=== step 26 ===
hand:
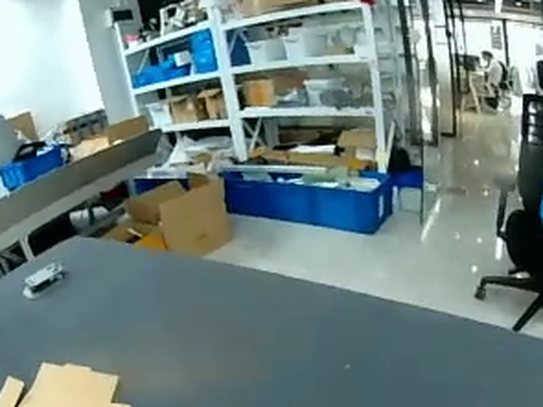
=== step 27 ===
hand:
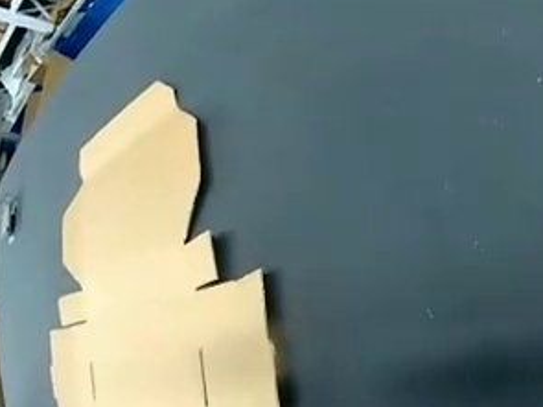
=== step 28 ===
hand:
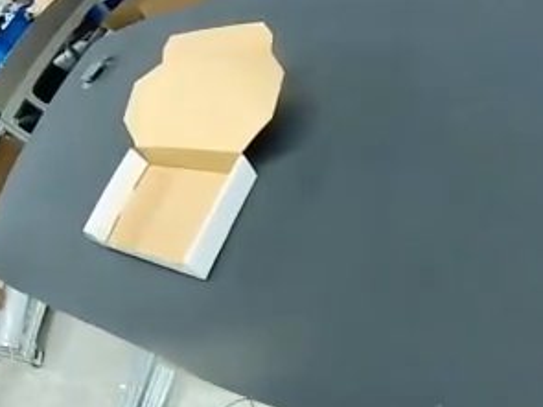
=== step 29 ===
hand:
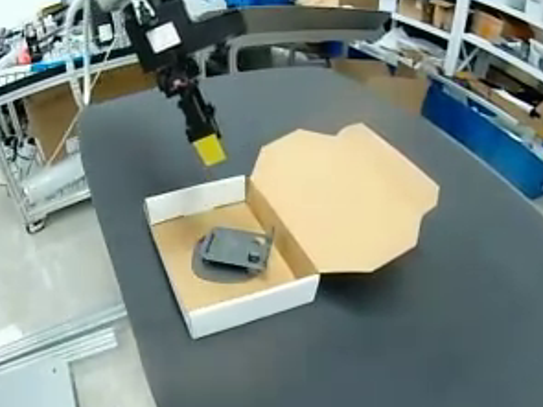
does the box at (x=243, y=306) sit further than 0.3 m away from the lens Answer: Yep
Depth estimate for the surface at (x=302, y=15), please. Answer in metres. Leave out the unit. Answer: 2.11
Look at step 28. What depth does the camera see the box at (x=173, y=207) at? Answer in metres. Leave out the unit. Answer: 0.49
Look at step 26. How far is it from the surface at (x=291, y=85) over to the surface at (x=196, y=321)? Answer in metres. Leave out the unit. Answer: 2.54
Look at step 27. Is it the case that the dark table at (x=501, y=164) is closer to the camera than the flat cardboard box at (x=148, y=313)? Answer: Yep
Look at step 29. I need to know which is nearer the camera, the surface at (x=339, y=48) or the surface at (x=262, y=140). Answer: surface at (x=262, y=140)
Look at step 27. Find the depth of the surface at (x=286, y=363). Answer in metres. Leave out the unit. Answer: 0.23
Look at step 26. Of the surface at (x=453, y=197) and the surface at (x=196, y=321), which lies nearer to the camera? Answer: surface at (x=196, y=321)
